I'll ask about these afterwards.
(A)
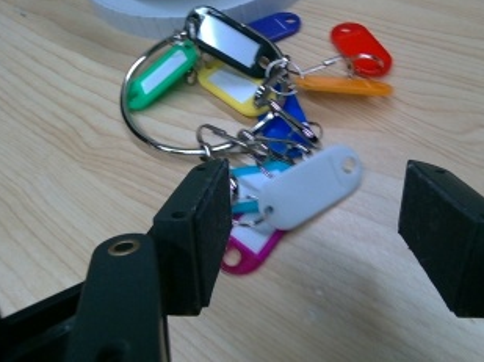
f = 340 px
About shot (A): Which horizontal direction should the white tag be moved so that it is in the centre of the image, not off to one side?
Left
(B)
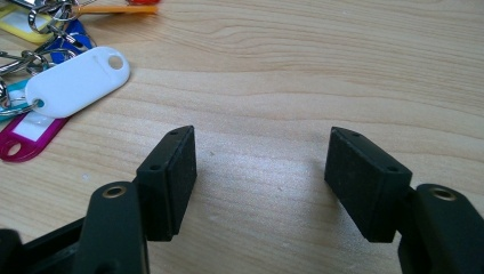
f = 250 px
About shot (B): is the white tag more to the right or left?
Left
